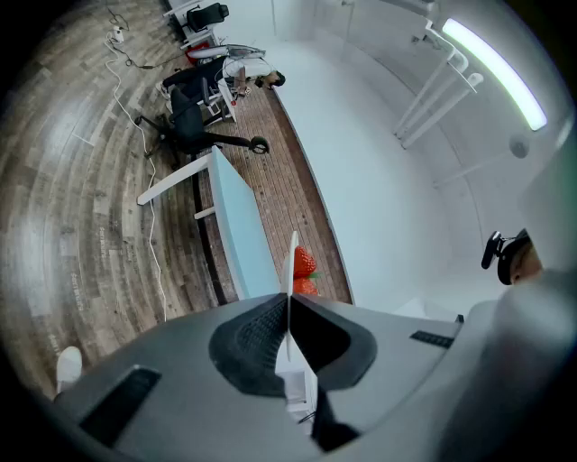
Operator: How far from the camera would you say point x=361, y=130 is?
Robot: 1.31 m or so.
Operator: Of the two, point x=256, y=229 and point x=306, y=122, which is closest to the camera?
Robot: Pretty sure it's point x=256, y=229.
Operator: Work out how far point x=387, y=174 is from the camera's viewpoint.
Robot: The depth is 1.26 m.
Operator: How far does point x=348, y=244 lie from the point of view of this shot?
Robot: Roughly 1.22 m.
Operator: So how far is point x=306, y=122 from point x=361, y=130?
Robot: approx 0.67 m
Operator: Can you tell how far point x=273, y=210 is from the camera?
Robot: Roughly 1.39 m.
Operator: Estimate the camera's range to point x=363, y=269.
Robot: Somewhere near 1.19 m.
